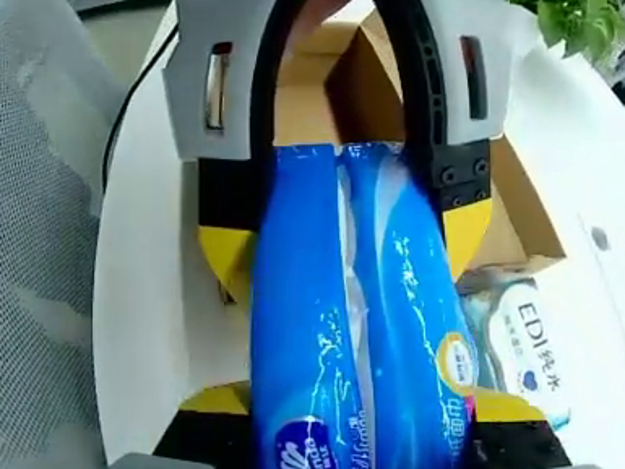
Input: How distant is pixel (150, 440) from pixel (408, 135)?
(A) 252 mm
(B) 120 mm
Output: A
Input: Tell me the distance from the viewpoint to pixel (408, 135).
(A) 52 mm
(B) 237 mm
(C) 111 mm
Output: C
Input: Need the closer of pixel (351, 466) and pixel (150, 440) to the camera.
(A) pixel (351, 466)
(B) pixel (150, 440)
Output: A
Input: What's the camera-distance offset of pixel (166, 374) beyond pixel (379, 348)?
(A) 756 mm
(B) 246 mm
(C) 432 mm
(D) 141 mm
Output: D
